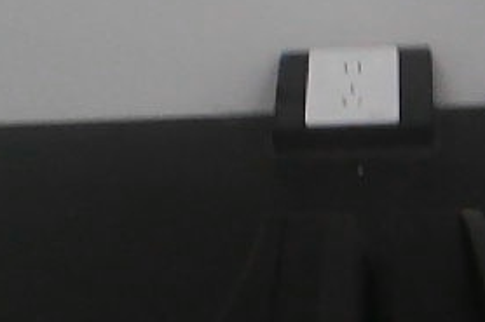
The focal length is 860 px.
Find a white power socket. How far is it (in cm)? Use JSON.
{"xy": [355, 82], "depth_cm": 79.1}
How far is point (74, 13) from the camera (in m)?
0.833
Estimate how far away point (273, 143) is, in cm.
77.8
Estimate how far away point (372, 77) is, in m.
0.793
